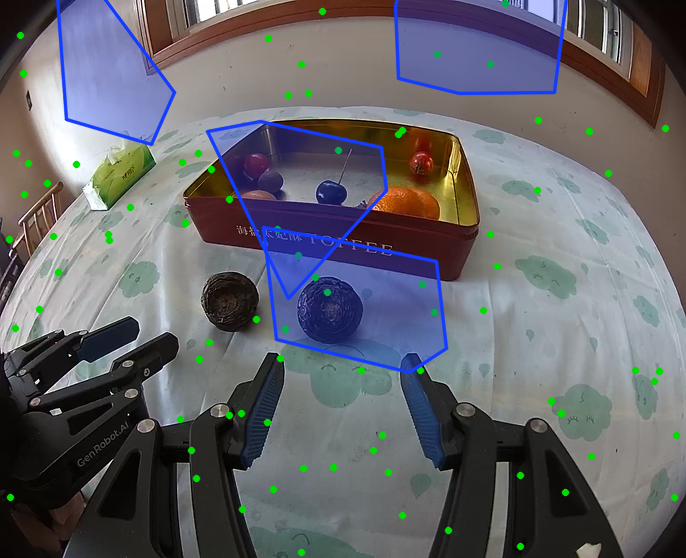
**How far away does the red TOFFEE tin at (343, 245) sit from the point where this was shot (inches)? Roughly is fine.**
7 in

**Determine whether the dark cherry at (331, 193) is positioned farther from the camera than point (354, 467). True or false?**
True

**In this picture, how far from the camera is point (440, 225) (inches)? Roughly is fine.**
6 in

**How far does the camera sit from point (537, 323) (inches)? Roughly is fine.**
6 in

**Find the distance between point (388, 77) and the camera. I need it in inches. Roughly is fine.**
18 in

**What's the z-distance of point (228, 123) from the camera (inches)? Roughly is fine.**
17 in

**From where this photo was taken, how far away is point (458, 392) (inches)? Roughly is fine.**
5 in

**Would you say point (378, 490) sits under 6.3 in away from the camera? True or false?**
True

